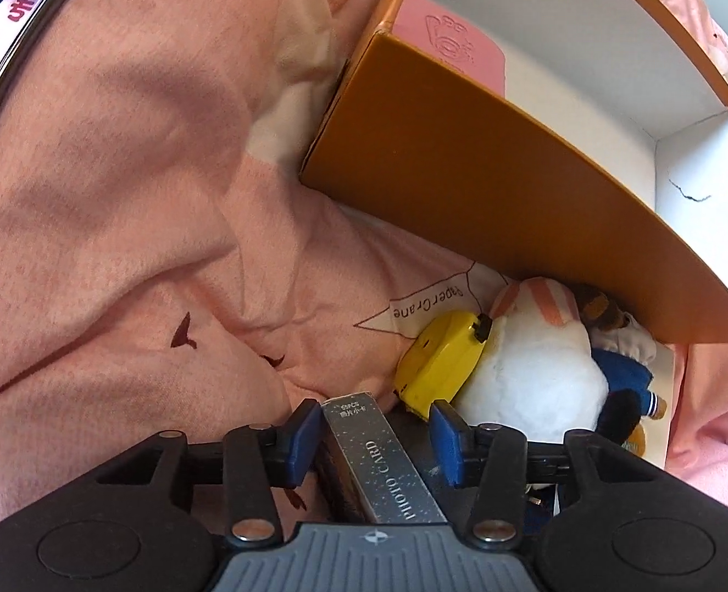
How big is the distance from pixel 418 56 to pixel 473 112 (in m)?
0.025

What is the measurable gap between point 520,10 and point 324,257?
256mm

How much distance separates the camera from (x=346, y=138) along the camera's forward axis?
0.469 feet

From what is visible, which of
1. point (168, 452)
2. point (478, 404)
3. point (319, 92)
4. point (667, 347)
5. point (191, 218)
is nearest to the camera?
point (168, 452)

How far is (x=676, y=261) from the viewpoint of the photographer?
13.9 centimetres

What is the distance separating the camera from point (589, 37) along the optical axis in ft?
0.793

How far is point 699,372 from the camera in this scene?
25.7 cm

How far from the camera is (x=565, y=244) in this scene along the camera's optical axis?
0.549 feet

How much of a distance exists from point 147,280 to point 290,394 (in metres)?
0.096

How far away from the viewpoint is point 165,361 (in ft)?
0.333

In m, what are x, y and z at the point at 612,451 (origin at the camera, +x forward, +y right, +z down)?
(0.081, 0.060, 0.037)

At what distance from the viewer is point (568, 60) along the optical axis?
277mm

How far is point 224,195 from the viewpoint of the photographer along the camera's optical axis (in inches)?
5.92

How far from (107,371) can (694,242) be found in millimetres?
377

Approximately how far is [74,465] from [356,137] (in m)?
0.135

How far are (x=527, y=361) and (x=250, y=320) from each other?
115 mm

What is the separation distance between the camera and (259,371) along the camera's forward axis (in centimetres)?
14.5

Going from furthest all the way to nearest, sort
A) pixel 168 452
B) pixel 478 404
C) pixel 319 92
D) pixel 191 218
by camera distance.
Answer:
pixel 319 92
pixel 478 404
pixel 191 218
pixel 168 452

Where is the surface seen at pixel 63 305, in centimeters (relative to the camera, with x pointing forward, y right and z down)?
(7.7, -7.0, 0.1)

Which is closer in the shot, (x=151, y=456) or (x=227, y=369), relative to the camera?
(x=151, y=456)

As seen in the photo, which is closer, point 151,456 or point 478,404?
point 151,456

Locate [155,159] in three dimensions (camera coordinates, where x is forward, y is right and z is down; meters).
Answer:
(0.101, -0.059, -0.039)

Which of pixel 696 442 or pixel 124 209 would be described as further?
pixel 696 442
